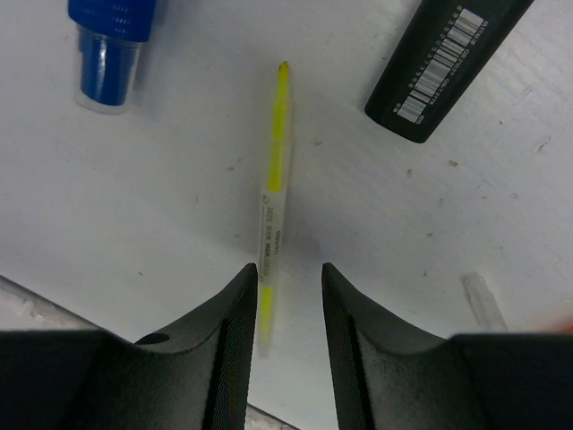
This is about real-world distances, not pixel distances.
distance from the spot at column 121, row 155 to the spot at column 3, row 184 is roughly 6.3 centimeters
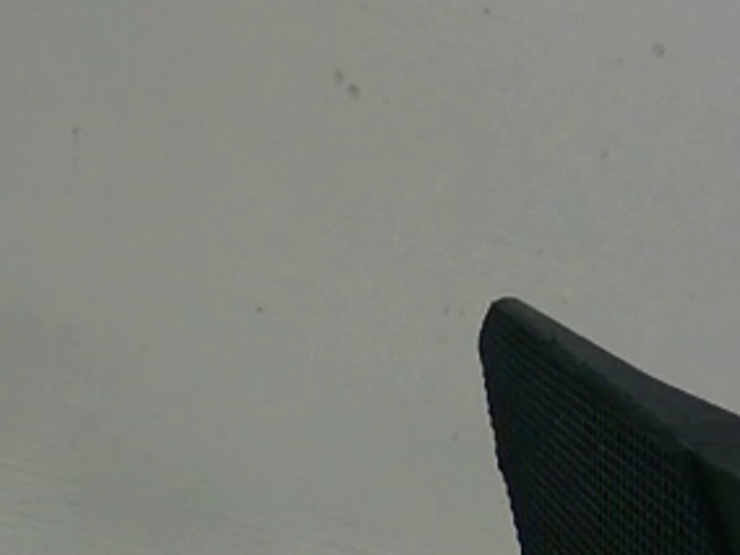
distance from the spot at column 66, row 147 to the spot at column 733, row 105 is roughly 35.8 centimeters
